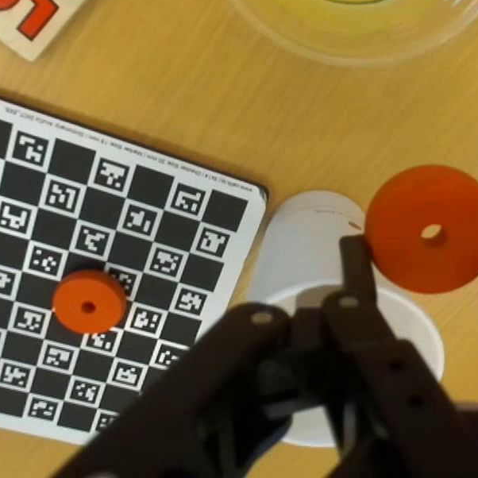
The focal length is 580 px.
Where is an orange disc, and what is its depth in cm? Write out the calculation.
Position in the image: (430, 214)
Edge pixels: (410, 168), (455, 288)
Apparent span = sqrt((455 - 410)^2 + (288 - 168)^2) = 128 px
True span: about 3.6 cm
Depth = focal length * true span / apparent span = 580 * 3.6 / 128 = 16.3 cm
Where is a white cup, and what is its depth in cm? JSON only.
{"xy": [318, 217], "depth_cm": 28.2}
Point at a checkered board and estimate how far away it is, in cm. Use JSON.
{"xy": [42, 201], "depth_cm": 29.6}
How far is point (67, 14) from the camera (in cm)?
25.7
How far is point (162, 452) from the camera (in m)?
0.084
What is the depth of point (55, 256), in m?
0.309
